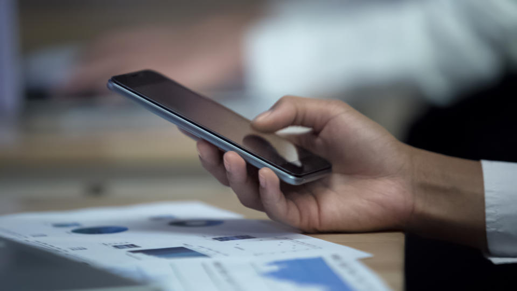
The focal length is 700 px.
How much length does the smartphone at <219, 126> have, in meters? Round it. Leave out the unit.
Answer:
0.14
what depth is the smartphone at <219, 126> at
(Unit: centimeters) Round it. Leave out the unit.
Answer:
40
